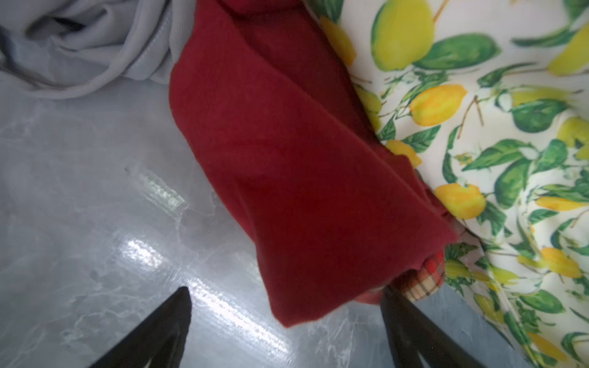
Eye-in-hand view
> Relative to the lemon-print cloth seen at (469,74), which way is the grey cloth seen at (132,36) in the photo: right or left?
left
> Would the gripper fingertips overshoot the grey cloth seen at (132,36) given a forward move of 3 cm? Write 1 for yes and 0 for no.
0
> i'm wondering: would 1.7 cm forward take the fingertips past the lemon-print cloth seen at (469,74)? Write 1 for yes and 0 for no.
0
